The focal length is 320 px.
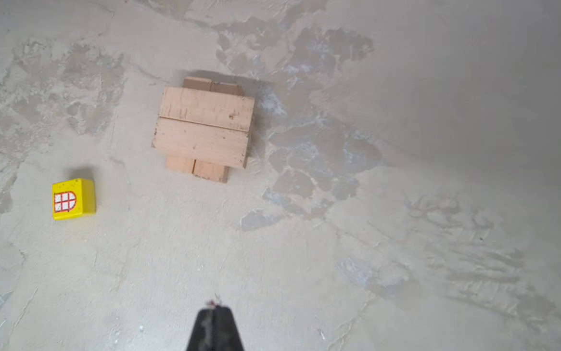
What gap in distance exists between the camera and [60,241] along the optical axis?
26.2cm

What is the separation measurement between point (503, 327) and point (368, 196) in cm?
10.6

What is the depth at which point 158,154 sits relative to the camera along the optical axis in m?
0.27

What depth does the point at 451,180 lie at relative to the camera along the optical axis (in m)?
0.26

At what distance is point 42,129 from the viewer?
274 mm

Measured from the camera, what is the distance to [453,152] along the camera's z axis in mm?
261

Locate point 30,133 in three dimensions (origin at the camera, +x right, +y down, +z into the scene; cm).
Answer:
(-24.3, -3.7, 27.4)

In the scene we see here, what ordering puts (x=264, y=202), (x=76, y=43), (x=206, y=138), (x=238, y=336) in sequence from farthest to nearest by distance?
1. (x=76, y=43)
2. (x=264, y=202)
3. (x=206, y=138)
4. (x=238, y=336)

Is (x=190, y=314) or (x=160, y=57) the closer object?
(x=190, y=314)

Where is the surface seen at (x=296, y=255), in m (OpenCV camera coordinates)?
(0.009, 0.055, 0.256)

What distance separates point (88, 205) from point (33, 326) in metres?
0.11

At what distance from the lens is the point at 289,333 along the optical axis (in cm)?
25.0

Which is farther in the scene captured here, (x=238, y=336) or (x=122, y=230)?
(x=122, y=230)

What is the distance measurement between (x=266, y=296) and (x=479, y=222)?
0.15m

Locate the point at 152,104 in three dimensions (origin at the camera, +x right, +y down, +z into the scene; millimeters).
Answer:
(-116, -60, 273)

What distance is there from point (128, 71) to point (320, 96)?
0.17 meters

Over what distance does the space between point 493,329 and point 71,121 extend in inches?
14.03

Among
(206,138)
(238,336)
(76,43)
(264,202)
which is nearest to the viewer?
(238,336)

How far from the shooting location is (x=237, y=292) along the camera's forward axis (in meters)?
0.25

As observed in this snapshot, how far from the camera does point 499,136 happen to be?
0.858ft

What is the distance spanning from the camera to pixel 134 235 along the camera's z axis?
0.26 metres

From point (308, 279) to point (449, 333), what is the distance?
91 millimetres

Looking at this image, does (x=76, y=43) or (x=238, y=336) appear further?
(x=76, y=43)
